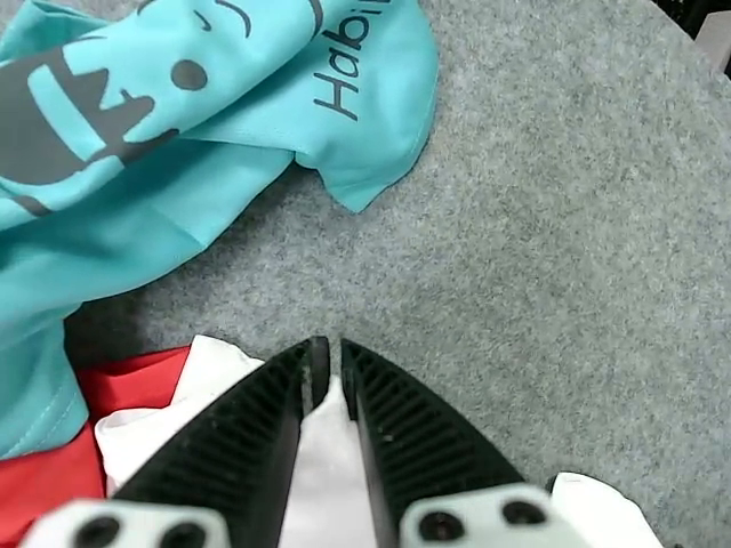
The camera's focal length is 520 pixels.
how far away is the surface at x=474, y=133 from the camera in this shot 9.7 inches
Estimate the true distance between the surface at x=643, y=148 and the surface at x=456, y=327. 5.4 inches
Need the camera-distance difference: the surface at x=643, y=148 minus the surface at x=294, y=301. 1.7 inches
Compare the depth of the surface at x=322, y=507 and the surface at x=568, y=400. Which is farther? the surface at x=568, y=400
